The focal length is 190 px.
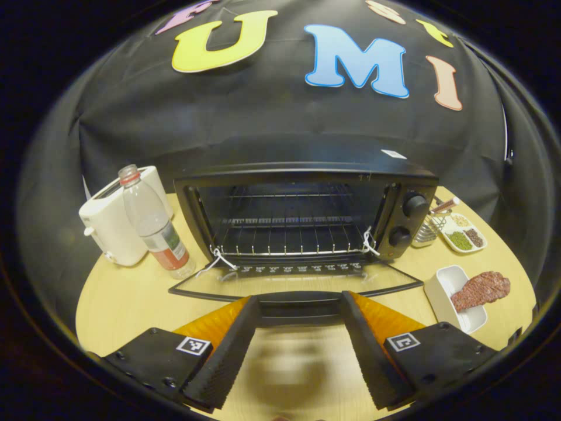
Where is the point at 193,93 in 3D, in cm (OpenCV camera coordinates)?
(-26.7, -39.2, 40.4)

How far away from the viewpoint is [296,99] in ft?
1.439

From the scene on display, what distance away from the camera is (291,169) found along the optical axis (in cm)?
19.3

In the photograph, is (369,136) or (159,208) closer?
(159,208)

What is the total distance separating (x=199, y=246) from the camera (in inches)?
10.80

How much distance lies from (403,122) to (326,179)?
1.747 ft

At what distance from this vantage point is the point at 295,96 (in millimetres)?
432

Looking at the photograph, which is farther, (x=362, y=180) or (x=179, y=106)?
(x=179, y=106)

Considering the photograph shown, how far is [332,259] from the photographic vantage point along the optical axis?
29.8 cm

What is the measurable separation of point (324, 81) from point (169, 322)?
2.336 feet

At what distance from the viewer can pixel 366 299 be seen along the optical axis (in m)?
0.118

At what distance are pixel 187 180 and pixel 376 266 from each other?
0.330 meters

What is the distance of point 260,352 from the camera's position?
0.577ft

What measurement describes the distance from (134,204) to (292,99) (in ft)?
1.563

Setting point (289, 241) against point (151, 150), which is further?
point (151, 150)

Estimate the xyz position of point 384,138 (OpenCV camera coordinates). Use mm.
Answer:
(328, -268, 493)

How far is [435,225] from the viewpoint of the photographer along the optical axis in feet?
0.917
